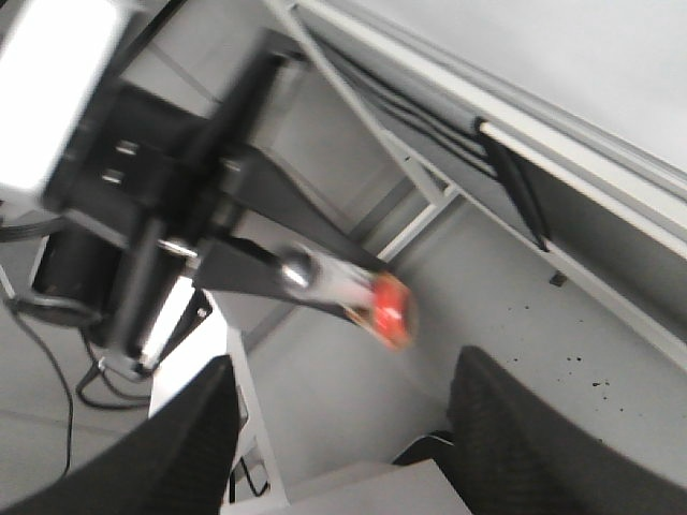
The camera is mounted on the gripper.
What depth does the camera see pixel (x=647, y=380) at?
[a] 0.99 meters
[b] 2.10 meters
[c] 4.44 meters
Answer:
[a]
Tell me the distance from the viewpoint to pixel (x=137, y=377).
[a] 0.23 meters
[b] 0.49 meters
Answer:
[a]
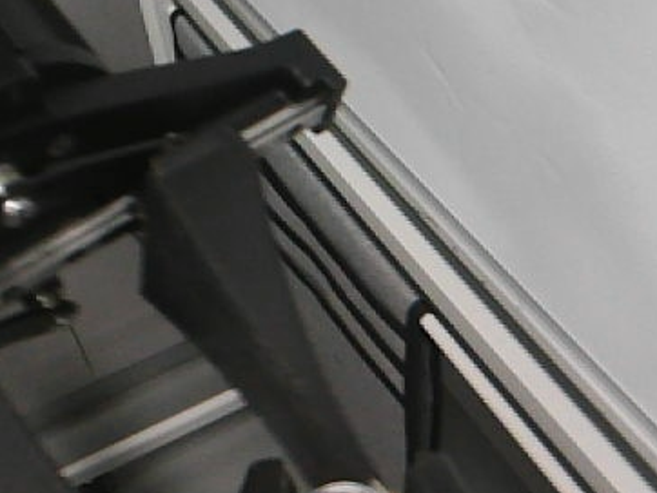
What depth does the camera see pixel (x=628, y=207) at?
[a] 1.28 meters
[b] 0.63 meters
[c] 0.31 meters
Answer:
[c]
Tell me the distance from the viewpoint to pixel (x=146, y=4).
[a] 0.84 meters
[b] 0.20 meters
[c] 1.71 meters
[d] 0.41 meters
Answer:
[a]
